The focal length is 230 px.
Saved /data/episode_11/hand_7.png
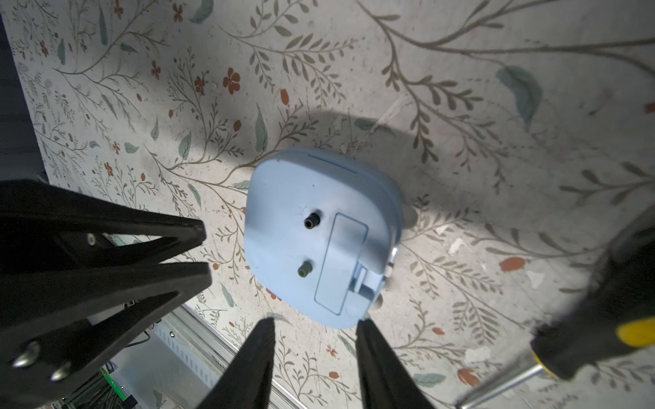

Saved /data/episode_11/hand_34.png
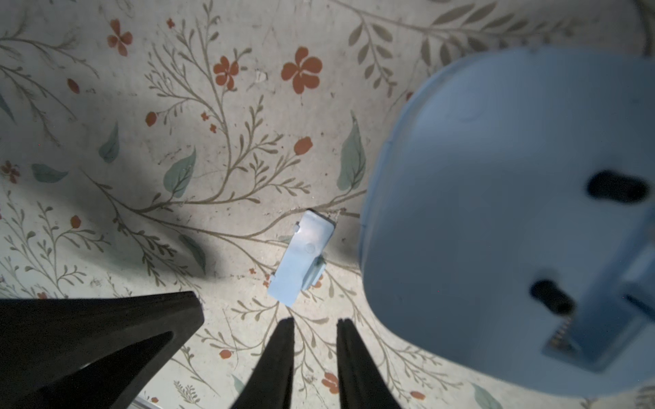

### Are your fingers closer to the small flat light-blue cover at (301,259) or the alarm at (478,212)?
small flat light-blue cover

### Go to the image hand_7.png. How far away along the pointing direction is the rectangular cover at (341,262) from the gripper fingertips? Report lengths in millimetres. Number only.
32

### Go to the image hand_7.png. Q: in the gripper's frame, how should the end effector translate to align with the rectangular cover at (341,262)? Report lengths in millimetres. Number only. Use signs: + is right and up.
[12, 6]

